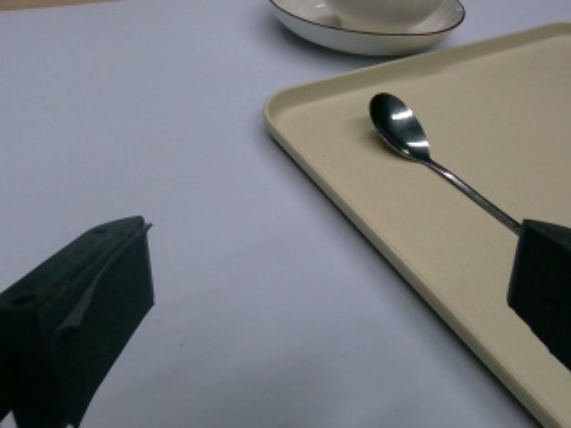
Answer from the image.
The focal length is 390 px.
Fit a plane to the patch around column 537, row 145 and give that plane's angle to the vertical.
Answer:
about 89 deg
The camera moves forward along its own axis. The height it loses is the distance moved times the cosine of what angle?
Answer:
about 43 deg
